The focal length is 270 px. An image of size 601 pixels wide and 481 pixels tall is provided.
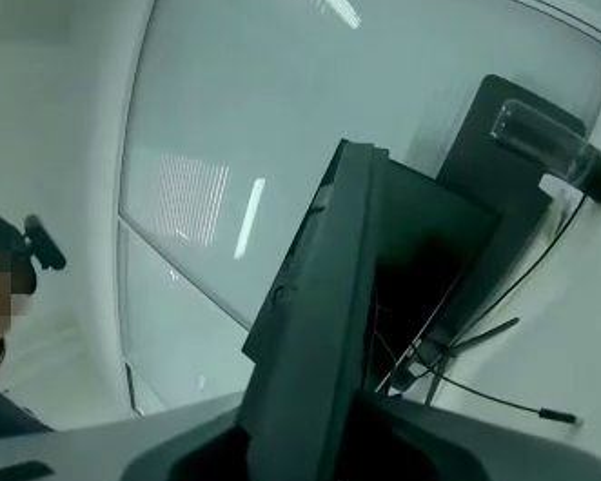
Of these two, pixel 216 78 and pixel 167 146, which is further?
pixel 167 146

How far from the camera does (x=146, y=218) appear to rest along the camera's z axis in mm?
1275

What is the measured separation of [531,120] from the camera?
292 millimetres

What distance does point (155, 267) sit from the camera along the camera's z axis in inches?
52.01

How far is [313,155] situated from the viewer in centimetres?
74.8

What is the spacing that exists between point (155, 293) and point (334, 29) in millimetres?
1433

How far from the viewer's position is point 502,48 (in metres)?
0.45

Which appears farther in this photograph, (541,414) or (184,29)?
(184,29)

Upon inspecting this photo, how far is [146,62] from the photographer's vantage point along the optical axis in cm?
106.5

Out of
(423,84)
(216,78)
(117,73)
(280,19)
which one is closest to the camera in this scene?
(423,84)

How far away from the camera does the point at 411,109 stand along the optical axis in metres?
0.59

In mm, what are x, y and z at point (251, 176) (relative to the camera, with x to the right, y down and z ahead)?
(-159, -207, 875)

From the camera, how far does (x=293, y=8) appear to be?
673 mm

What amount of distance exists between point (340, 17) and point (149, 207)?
3.690ft

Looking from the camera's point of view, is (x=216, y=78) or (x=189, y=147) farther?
(x=189, y=147)

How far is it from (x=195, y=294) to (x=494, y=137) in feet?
3.93

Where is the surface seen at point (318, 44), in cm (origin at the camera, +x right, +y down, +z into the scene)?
(4.6, -54.0, 66.6)

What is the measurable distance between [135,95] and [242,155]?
79.9 centimetres

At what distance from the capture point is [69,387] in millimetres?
2333

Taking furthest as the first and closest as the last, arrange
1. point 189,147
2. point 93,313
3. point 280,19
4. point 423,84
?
point 93,313 → point 189,147 → point 280,19 → point 423,84

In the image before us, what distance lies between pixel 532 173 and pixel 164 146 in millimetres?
1256

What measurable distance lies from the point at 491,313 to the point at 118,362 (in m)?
2.64

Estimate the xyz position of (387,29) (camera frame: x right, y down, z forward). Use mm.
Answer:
(210, -523, 567)
